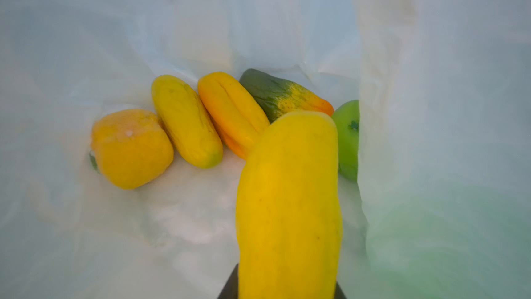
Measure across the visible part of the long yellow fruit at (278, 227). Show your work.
Physical size ≈ 4.0 cm
Edge pixels: (236, 227), (342, 227)
Size in pixels = 342 − 236 = 106 px
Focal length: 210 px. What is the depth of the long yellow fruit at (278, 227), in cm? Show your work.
Distance = focal length × physical size / size in pixels = 210 × 4.0 / 106 = 7.9 cm
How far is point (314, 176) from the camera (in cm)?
7.8
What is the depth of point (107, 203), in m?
0.203
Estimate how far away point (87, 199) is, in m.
0.204
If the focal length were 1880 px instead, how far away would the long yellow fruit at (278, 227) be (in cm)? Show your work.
Distance = focal length × physical size / size in pixels = 1880 × 4.0 / 106 = 70.9 cm
